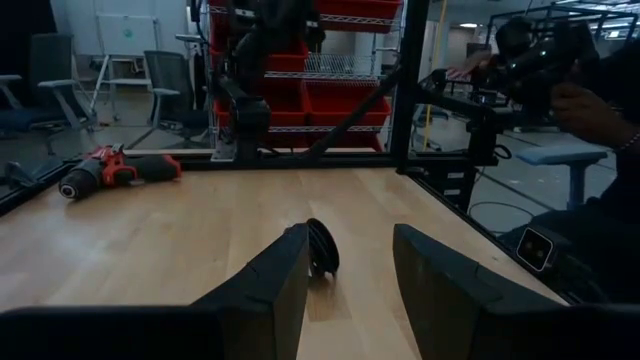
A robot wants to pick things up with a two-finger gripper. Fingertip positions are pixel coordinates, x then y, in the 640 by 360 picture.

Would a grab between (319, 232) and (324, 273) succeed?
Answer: Yes

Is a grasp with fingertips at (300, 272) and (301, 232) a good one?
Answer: No

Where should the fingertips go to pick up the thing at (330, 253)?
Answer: [[305, 251], [345, 252]]

